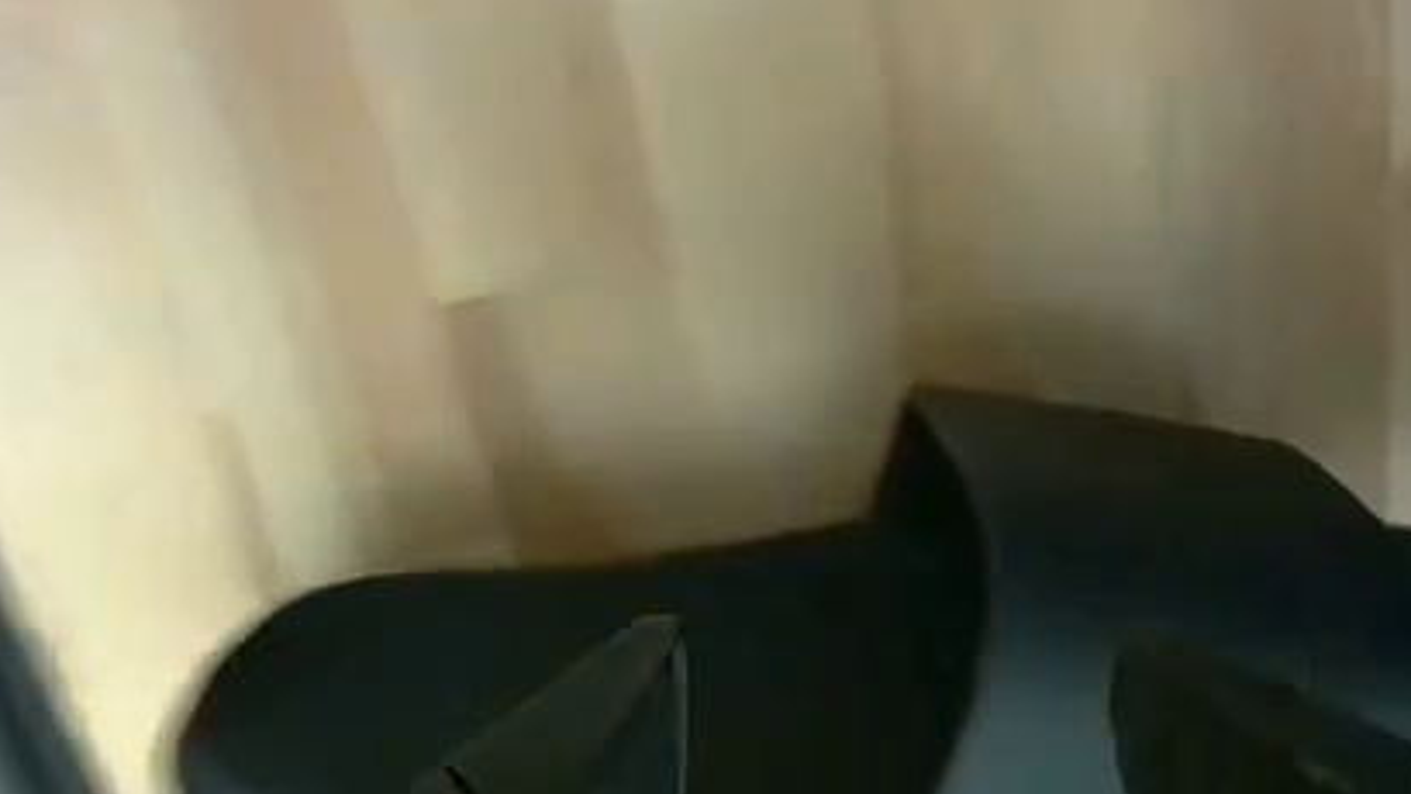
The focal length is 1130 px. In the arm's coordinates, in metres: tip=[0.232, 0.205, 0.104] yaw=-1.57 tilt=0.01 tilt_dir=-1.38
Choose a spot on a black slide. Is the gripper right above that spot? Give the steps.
Black slide: at (1033, 650)
Where the gripper would land: (868, 363)
Error right in the image ≈ 0.018 m
Error up in the image ≈ -0.019 m
Image right, in the arm's axes = (cos(yaw), sin(yaw)) = (cos(-1.57), sin(-1.57)) = (0.001, -1.000)
Image up, in the arm's axes = (-sin(yaw), cos(yaw)) = (1.000, 0.001)
Move = error right × image right + error up × image up = 0.018 × (0.001, -1.000) + (-0.019) × (1.000, 0.001) = (-0.019, -0.018) m
Goal = tip + move = (0.232, 0.205) + (-0.019, -0.018) = (0.213, 0.187) m
Length of the move = √((-0.019)² + (-0.018)²) = 0.026 m
Lined up (within 0.02 m)? 0.026 ≥ 0.02, so no
